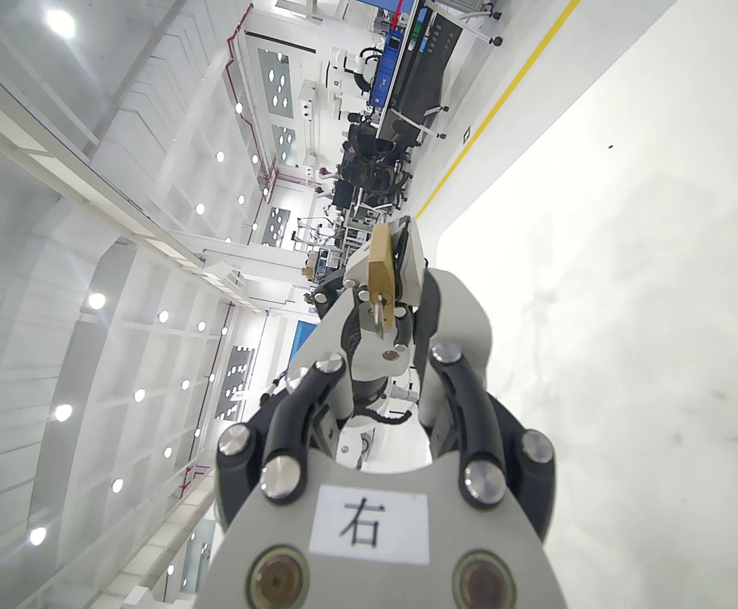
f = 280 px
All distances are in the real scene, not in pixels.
### Tell me the distance between pixel column 203, row 456 and pixel column 629, row 194.
I'd say 736 cm.

### quick q: pixel column 203, row 456 farther from cam than pixel column 379, row 162? Yes or no?
Yes

### How far into the scene is pixel column 610, row 559, counting from the camera?
Maybe 19 cm.

